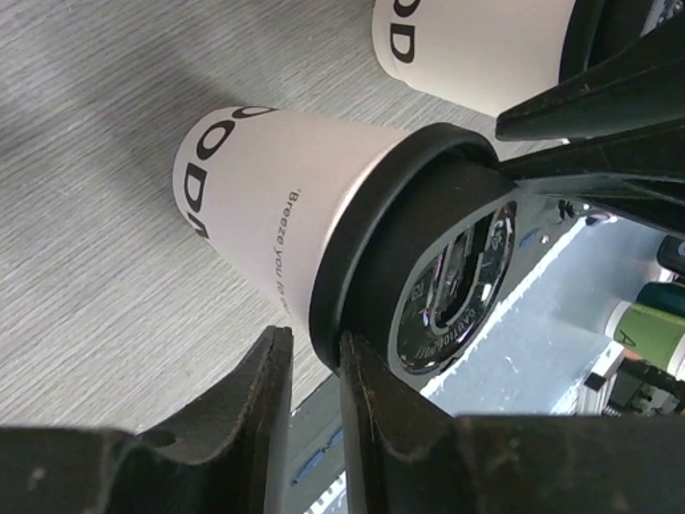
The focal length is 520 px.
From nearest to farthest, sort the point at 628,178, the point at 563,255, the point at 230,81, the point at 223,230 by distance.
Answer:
the point at 628,178 → the point at 223,230 → the point at 230,81 → the point at 563,255

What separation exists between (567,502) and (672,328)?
2.763 ft

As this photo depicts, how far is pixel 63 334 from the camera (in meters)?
0.210

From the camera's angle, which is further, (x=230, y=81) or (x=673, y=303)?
(x=673, y=303)

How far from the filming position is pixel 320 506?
0.409 meters

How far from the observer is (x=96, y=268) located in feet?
0.689

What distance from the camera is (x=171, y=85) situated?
0.670 ft

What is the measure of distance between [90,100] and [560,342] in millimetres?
639

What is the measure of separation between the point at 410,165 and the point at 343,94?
0.470ft

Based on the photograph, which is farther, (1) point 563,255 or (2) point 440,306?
(1) point 563,255

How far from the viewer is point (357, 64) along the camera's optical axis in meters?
0.267

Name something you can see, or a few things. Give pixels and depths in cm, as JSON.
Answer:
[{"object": "black plastic lid", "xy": [430, 284], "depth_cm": 15.2}, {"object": "table", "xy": [33, 217], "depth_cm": 18.6}]

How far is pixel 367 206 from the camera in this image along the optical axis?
13.4cm

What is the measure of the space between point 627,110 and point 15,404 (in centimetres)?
24.2

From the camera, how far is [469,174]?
0.149 metres

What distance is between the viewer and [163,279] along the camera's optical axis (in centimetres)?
23.5

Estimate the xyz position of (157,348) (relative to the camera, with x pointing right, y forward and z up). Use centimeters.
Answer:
(-8.9, 24.6, -4.4)

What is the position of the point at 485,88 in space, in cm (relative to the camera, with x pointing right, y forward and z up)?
(6.2, 23.2, 7.4)
